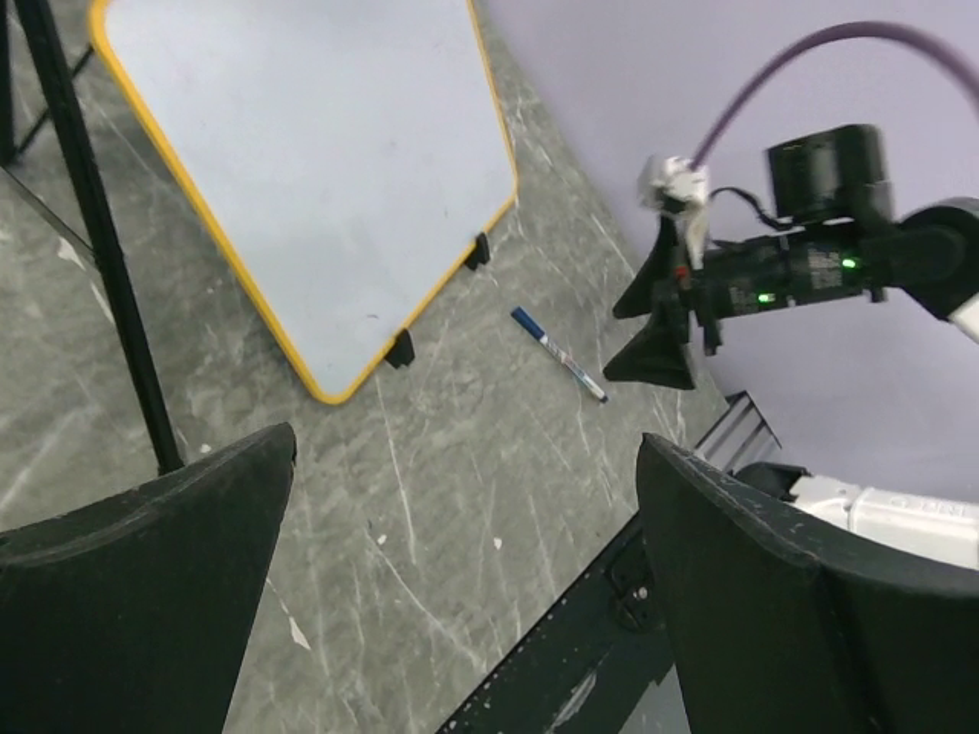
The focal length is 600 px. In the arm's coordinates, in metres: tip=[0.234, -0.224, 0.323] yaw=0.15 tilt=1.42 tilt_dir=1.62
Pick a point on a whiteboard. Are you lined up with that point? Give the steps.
Whiteboard: pixel (328, 130)
Going straight down, the gripper lands at: (205, 594)
Gap right in the picture ≈ -0.013 m, after correcting for the viewing angle (in raw pixels, the point is right of the landing spot)
Gap up in the picture ≈ 0.287 m
Picture right, in the arm's axes = (cos(yaw), sin(yaw)) = (cos(0.15), sin(0.15)) = (0.989, 0.149)
Picture up, in the arm's axes = (-sin(yaw), cos(yaw)) = (-0.149, 0.989)
Move = gap right × picture right + gap up × picture up = -0.013 × (0.989, 0.149) + 0.287 × (-0.149, 0.989) = (-0.056, 0.282) m
Goal = tip + move = (0.234, -0.224) + (-0.056, 0.282) = (0.178, 0.058) m
Distance to move = √((-0.056)² + 0.282²) = 0.288 m
Lined up (within 0.02 m)? 0.288 ≥ 0.02, so no
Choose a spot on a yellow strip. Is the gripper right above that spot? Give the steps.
Yellow strip: pixel (242, 276)
Going straight down, the gripper lands at: (205, 594)
Gap right in the picture ≈ -0.038 m, after correcting for the viewing angle (in raw pixels, the point is right of the landing spot)
Gap up in the picture ≈ 0.171 m
Picture right, in the arm's axes = (cos(yaw), sin(yaw)) = (cos(0.15), sin(0.15)) = (0.989, 0.149)
Picture up, in the arm's axes = (-sin(yaw), cos(yaw)) = (-0.149, 0.989)
Move = gap right × picture right + gap up × picture up = -0.038 × (0.989, 0.149) + 0.171 × (-0.149, 0.989) = (-0.063, 0.163) m
Goal = tip + move = (0.234, -0.224) + (-0.063, 0.163) = (0.171, -0.061) m
Distance to move = √((-0.063)² + 0.163²) = 0.175 m
Lined up (within 0.02 m)? 0.175 ≥ 0.02, so no
